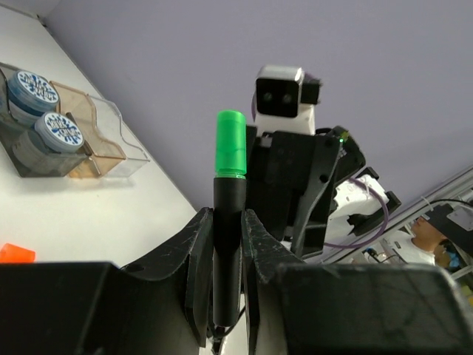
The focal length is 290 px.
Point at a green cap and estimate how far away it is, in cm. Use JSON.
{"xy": [230, 149], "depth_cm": 14.4}
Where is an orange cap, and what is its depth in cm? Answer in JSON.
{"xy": [12, 253], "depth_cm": 31.3}
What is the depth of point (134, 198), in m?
0.59
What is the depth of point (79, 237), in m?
0.42
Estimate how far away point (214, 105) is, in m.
0.78
